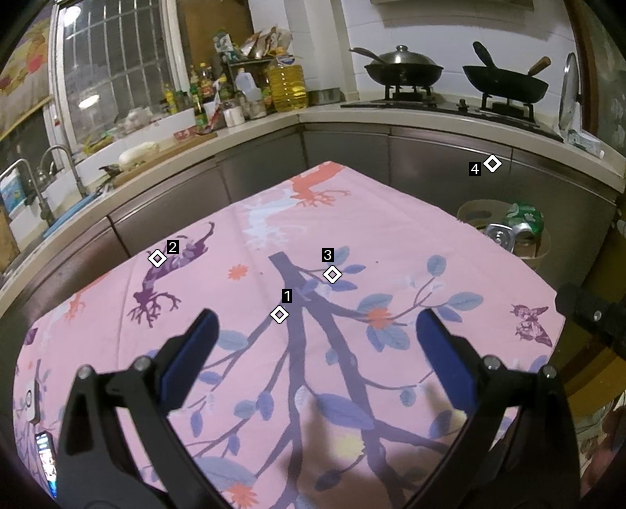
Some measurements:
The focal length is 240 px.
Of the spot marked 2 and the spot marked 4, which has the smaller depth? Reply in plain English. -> The nearer one is the spot marked 2.
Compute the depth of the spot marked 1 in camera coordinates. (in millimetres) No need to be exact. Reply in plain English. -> About 267 mm.
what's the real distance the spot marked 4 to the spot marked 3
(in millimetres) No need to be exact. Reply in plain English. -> I get 539 mm.
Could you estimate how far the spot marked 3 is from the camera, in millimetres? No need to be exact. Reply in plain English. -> 304 mm.
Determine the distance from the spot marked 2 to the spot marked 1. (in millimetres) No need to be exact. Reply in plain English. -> About 308 mm.
